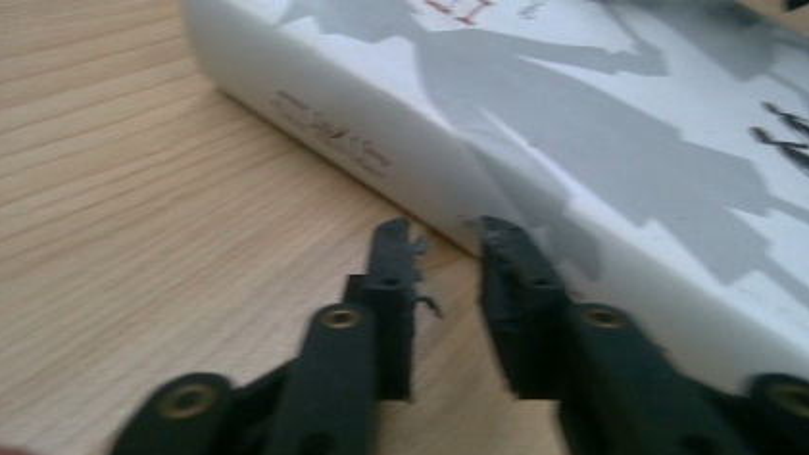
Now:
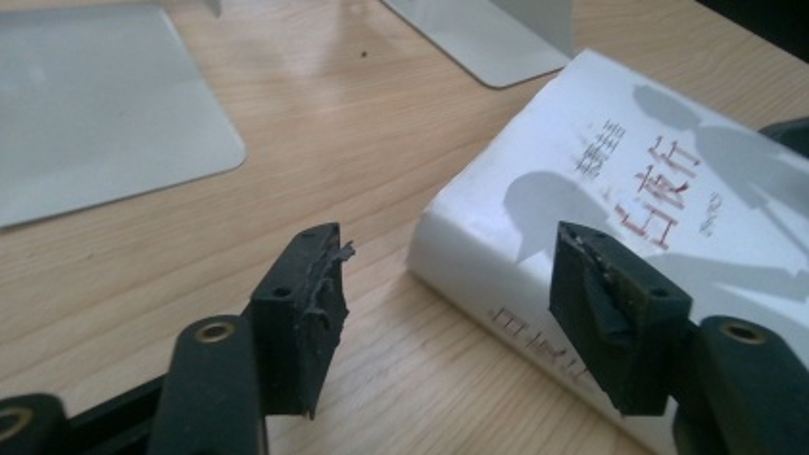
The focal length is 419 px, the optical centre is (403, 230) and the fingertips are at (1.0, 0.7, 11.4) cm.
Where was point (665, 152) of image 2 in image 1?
out of view
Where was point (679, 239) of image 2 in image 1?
[490, 19]
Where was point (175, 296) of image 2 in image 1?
out of view
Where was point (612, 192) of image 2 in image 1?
out of view
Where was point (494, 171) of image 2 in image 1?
out of view
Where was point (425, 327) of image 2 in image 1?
[222, 138]
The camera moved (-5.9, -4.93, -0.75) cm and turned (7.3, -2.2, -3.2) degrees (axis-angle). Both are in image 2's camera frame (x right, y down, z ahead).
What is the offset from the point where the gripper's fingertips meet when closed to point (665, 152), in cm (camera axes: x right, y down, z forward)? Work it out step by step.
Same point in image 1: out of view, so can't triangulate
Estimated depth ≈ 16.7 cm
Right of the camera ≈ 10.6 cm
Down from the camera ≈ -3.2 cm
Offset = (right, down, depth) − fingertips = (10.6, -3.2, 16.7) − (1.0, 0.7, 11.4) = (9.6, -3.9, 5.3) cm
If I closed now, would that point be between the fingertips? no
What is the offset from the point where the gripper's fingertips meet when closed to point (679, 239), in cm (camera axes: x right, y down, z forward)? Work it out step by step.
Same point in image 1: (490, 19)
Lens distortion: small
Corrected for the turn = (490, 19) rotated by (-7.3, 2.2, 3.2) degrees = (512, 86)
Parallax in x = 512 − 679 = -167 px
Pixels from centre = 512 − 403 = 109 px
Depth = (focal length × move right − pixels from centre × move ahead) / parallax = (419 × (-5.9) − 109 × (-0.75)) / (-167) = (-2472.1 − (-81.75)) / (-167) = -2390.35 / (-167) = 14.3 cm
Right of the camera = (x − centre x) × depth / focal length = (679 − 403) × 14.3 / 419 = 9.4 cm
Down from the camera = (y − centre y) × depth / focal length = (239 − 230) × 14.3 / 419 = 0.3 cm
Offset = (right, down, depth) − fingertips = (9.4, 0.3, 14.3) − (1.0, 0.7, 11.4) = (8.4, -0.4, 2.9) cm
If I closed now, would that point be between the fingertips? no
